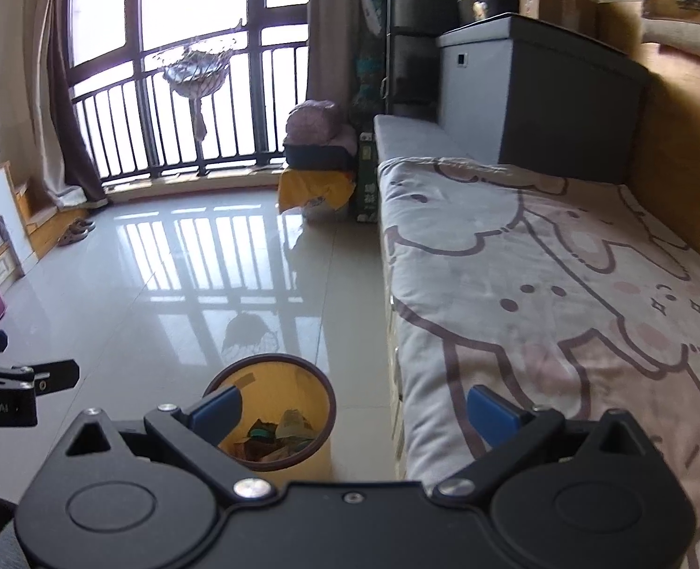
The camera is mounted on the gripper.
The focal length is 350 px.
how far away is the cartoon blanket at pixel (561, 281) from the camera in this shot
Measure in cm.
37.3 cm from the camera.
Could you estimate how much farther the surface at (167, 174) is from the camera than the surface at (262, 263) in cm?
75.8 cm farther.
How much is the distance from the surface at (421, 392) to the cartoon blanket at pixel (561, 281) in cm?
It's about 24.9 cm.
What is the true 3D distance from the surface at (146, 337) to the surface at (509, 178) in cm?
Roughly 120.4 cm.
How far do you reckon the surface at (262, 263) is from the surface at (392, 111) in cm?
Looks like 84.0 cm.
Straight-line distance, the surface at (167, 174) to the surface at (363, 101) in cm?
Approximately 150.2 cm.
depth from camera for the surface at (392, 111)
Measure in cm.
130.9 cm.
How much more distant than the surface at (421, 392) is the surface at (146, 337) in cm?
It's 81.9 cm farther away.
